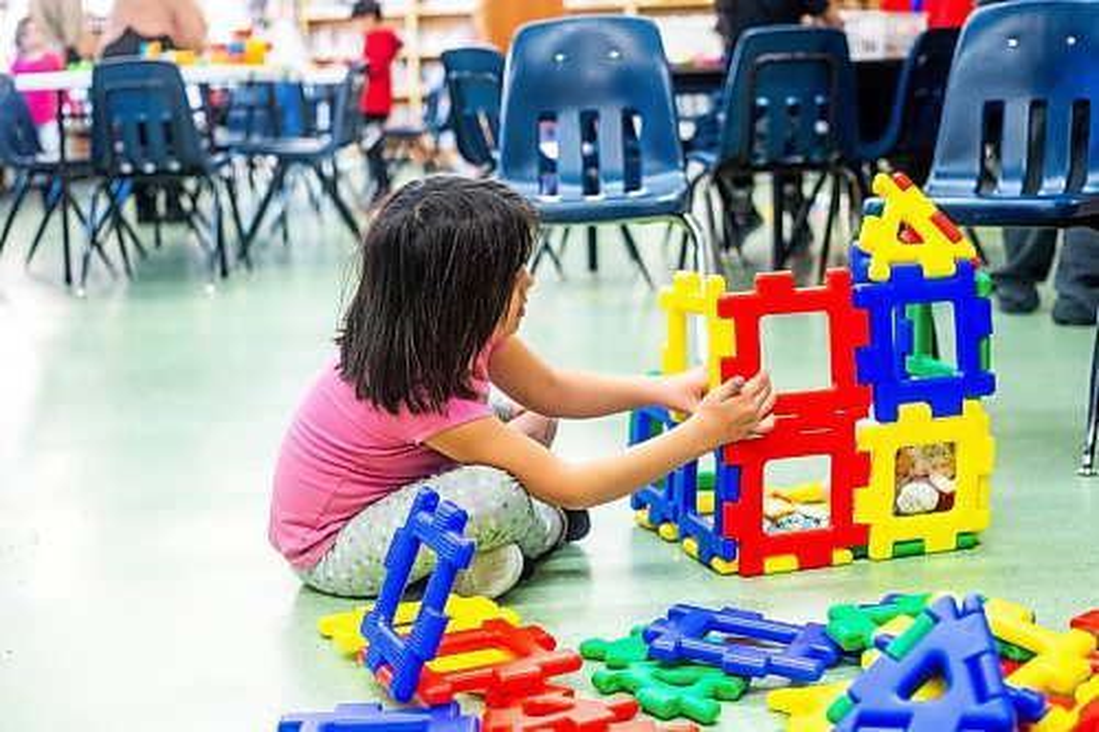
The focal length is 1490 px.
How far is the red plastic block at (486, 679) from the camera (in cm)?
168.4
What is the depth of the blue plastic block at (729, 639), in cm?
172.2
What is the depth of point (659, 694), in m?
1.64
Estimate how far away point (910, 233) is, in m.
2.09
